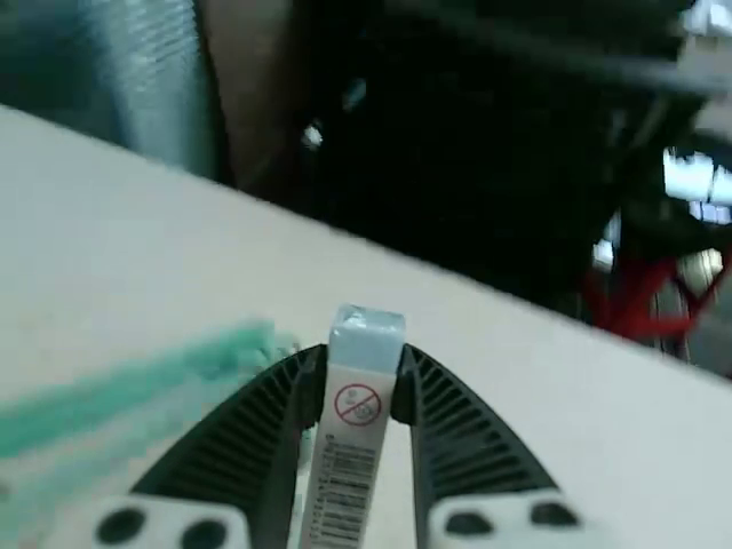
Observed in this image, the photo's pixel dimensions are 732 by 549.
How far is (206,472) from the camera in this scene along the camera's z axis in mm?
89

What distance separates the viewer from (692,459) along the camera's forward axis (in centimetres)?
43.9

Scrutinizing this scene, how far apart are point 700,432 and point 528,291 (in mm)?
396

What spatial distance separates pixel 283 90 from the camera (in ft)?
5.421

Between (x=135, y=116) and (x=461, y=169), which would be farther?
(x=135, y=116)

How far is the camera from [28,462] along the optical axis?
33.9cm

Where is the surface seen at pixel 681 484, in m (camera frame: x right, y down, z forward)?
(0.247, 0.171, 0.421)

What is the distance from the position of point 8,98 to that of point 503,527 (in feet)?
3.366

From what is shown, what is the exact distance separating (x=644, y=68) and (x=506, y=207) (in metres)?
0.261

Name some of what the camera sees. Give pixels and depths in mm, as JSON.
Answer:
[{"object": "small stationery bar", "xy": [356, 442], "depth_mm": 134}]

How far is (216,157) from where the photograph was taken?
143.0 centimetres

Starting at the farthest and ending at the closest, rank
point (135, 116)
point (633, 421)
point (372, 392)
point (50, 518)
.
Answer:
point (135, 116)
point (633, 421)
point (50, 518)
point (372, 392)

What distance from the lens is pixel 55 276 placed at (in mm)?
442

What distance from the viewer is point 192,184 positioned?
0.553m

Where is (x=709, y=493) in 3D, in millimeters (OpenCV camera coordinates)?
(270, 178, 420)

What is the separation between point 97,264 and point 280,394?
0.415 metres

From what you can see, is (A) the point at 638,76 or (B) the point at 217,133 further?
(B) the point at 217,133

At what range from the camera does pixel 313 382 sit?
5.02 inches
